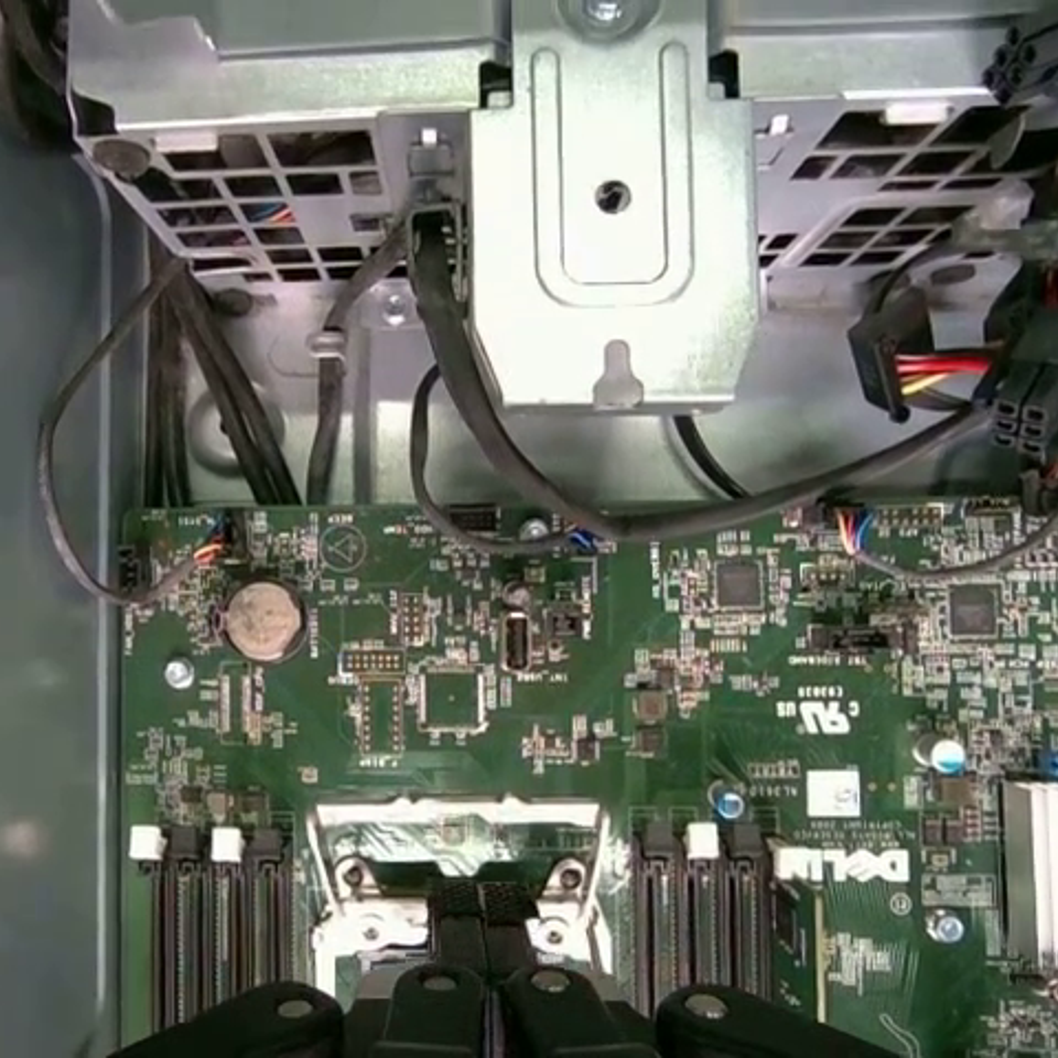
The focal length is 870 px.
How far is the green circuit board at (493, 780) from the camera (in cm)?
22.4
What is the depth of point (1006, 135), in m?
0.16
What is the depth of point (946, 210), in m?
0.20
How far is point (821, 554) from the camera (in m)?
0.22
